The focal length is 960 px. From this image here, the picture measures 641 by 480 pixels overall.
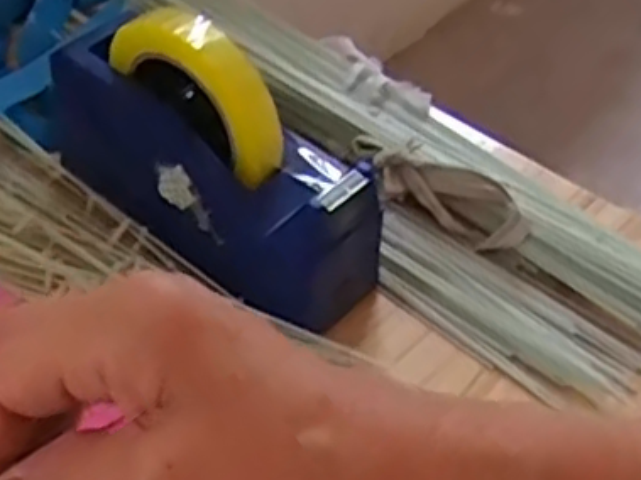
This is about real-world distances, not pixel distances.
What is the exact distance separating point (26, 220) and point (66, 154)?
0.178ft

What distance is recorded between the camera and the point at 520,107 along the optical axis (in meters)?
1.546

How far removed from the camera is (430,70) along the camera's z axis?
1645 mm

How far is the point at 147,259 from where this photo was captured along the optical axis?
53.2 cm

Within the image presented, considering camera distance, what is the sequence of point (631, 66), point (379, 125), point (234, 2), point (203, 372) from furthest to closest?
1. point (631, 66)
2. point (234, 2)
3. point (379, 125)
4. point (203, 372)

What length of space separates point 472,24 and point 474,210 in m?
1.171

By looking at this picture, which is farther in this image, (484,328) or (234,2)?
(234,2)

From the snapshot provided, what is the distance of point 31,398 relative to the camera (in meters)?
0.236

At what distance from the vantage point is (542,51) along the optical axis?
1.509 metres

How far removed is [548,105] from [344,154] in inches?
38.10

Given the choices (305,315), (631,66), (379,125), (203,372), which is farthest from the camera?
(631,66)

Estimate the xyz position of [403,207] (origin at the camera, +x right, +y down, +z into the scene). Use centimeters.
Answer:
(5.0, -2.0, 58.3)

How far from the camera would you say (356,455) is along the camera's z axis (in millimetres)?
220

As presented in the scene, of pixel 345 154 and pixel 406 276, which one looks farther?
pixel 345 154

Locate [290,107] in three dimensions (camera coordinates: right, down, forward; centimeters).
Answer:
(-2.0, -8.8, 63.4)

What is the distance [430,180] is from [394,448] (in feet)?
1.218

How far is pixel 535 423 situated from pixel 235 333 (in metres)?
0.075

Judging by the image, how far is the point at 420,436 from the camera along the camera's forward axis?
226 millimetres

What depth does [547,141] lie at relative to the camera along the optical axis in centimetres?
152.8

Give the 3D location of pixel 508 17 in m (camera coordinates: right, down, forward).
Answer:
(0.319, -0.378, 1.655)

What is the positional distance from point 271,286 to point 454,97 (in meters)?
1.155

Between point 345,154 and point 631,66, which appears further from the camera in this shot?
point 631,66

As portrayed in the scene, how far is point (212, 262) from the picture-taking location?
526 mm
